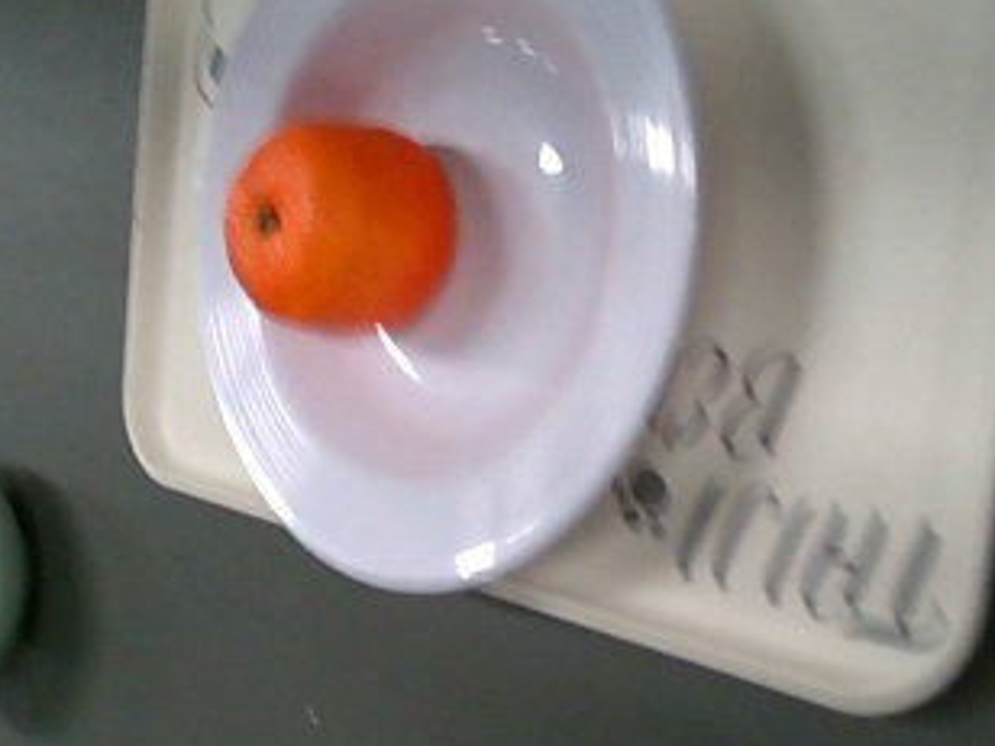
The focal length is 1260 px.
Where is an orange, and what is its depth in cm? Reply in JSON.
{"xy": [344, 208], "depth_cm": 38.0}
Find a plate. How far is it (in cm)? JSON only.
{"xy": [473, 8], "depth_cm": 40.4}
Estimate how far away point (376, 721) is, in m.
0.455
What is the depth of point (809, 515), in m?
0.333
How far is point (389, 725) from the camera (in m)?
0.451
